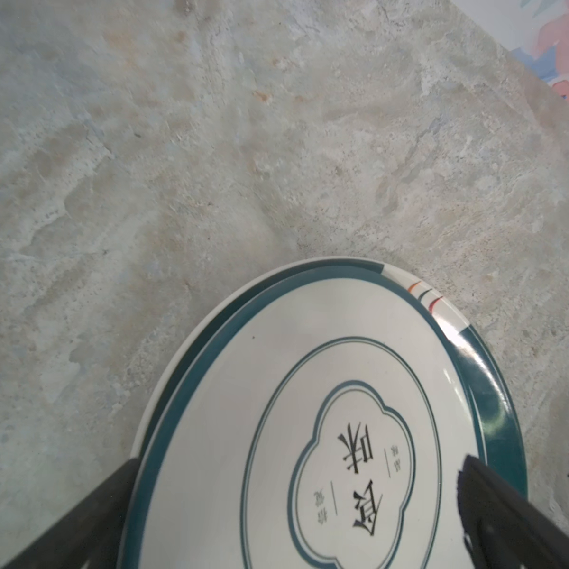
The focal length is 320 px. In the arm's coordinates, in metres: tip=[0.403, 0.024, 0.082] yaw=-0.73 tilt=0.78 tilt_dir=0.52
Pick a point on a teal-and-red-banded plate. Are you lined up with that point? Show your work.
Teal-and-red-banded plate: pixel (328, 398)
Where the gripper would land if lowered vertically: (274, 453)
Error right in the image ≈ 0.027 m
Error up in the image ≈ 0.018 m
Image right, in the arm's axes = (cos(yaw), sin(yaw)) = (cos(-0.73), sin(-0.73)) = (0.745, -0.667)
Image up, in the arm's axes = (-sin(yaw), cos(yaw)) = (0.667, 0.745)
Move = error right × image right + error up × image up = 0.027 × (0.745, -0.667) + 0.018 × (0.667, 0.745) = (0.032, -0.005) m
New position = tip + move = (0.403, 0.024) + (0.032, -0.005) = (0.435, 0.019) m
Length of the move = √(0.032² + (-0.005)²) = 0.032 m
Lined up (within 0.02 m)? 0.032 ≥ 0.02, so no
